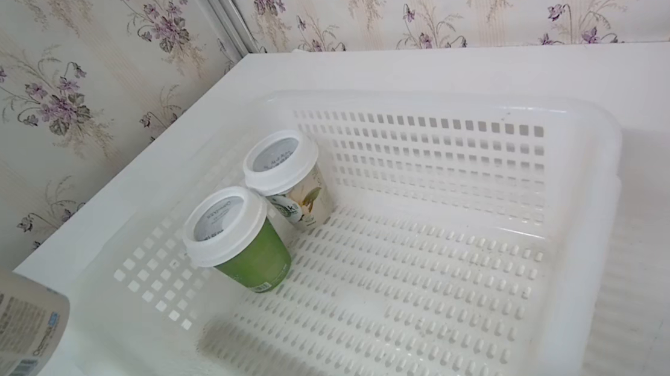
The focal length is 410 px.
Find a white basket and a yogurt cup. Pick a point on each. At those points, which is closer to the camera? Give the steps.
White basket: pixel (419, 330), depth: about 31.1 cm
Yogurt cup: pixel (282, 175), depth: about 37.0 cm
Comparison: 31.1 < 37.0
Closer: white basket
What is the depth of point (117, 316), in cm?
31.8
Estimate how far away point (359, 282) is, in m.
0.36
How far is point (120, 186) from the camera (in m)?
0.63
